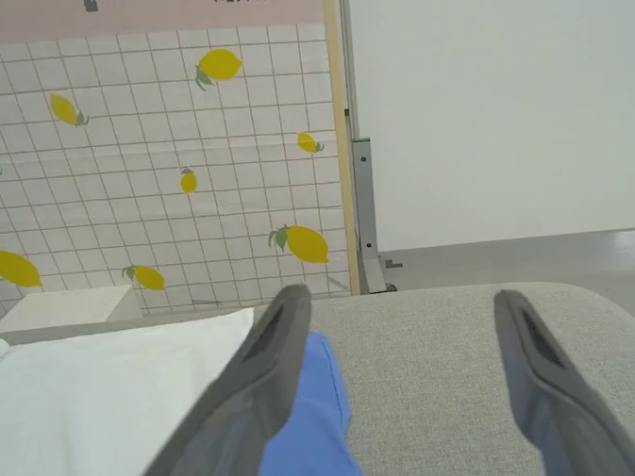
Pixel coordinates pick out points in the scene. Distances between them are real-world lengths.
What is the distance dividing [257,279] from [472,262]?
60.7 cm

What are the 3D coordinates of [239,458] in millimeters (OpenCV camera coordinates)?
(-11, 33, 69)

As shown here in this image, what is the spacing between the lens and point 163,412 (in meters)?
0.350

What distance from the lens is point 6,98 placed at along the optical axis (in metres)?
0.876

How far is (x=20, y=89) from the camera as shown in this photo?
0.868 meters

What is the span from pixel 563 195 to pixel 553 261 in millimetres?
215

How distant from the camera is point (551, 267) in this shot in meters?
1.183

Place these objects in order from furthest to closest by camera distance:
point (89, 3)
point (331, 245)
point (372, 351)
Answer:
point (331, 245), point (89, 3), point (372, 351)

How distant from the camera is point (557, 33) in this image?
36.90 inches

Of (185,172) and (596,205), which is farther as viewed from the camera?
(596,205)

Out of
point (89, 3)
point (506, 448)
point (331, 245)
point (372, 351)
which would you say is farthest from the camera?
point (331, 245)

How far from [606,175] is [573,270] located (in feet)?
0.858

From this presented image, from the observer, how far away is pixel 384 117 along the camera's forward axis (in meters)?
1.024

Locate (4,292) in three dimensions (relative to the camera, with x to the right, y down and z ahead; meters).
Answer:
(-0.650, 0.116, 1.049)

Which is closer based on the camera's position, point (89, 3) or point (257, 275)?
point (89, 3)

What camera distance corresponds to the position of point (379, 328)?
0.423m

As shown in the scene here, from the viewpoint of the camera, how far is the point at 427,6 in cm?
92.9

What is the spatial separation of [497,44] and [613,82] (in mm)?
291

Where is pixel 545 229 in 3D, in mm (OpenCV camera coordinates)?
(585, -22, 1125)

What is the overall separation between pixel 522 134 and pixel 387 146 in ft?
1.035

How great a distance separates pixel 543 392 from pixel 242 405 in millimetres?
51

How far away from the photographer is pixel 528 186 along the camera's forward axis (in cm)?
107.9

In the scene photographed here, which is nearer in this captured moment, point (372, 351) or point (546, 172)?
point (372, 351)
